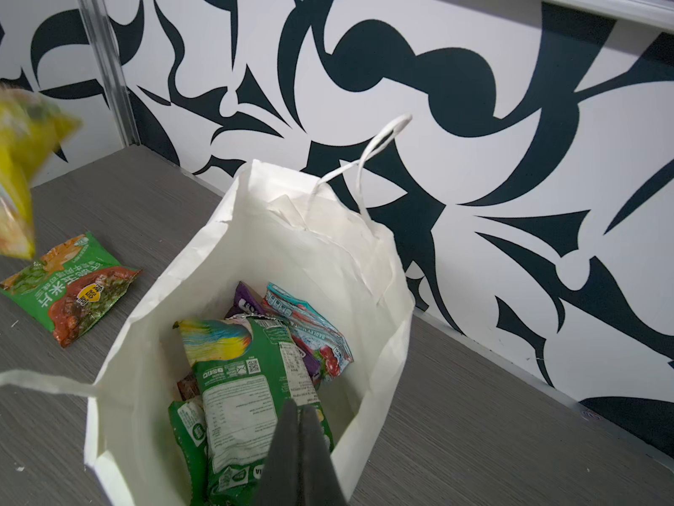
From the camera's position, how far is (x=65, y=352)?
328mm

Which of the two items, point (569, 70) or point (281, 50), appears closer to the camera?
point (569, 70)

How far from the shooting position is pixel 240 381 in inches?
9.04

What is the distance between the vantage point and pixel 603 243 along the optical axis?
0.377 meters

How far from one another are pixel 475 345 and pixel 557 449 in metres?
0.155

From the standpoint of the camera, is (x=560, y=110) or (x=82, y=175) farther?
(x=82, y=175)

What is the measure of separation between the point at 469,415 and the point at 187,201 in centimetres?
59.9

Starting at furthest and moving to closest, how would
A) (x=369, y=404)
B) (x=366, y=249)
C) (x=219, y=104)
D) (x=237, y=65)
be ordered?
1. (x=219, y=104)
2. (x=237, y=65)
3. (x=366, y=249)
4. (x=369, y=404)

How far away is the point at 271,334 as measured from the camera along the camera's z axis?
27.6 cm

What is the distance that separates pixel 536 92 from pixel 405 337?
0.999 ft

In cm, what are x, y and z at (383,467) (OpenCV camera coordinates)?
(5.5, 24.5, 35.0)

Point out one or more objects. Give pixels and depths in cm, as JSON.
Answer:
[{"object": "tall green packet", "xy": [242, 385], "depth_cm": 22.9}, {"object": "teal-red packet", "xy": [303, 324], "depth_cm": 30.4}, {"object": "paper bag", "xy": [313, 245], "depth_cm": 26.5}, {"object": "purple packet", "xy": [244, 300], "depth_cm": 30.4}]

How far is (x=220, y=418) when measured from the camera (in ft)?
0.679

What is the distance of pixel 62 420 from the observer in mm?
287

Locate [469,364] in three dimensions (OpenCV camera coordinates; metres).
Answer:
(0.208, 0.168, 0.476)

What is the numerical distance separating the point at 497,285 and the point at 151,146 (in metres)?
0.786

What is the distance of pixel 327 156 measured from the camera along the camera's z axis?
18.54 inches

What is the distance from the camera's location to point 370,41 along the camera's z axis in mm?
360
